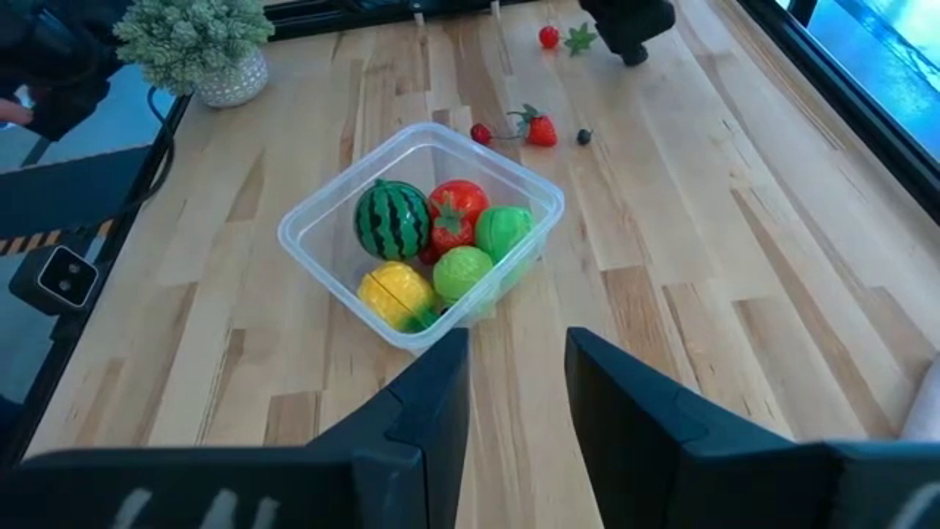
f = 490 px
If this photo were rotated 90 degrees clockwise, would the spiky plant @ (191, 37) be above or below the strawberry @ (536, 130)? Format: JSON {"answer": "above"}
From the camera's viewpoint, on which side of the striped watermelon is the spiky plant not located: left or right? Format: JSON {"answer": "right"}
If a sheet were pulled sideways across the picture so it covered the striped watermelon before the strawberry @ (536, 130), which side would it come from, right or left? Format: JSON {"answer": "left"}
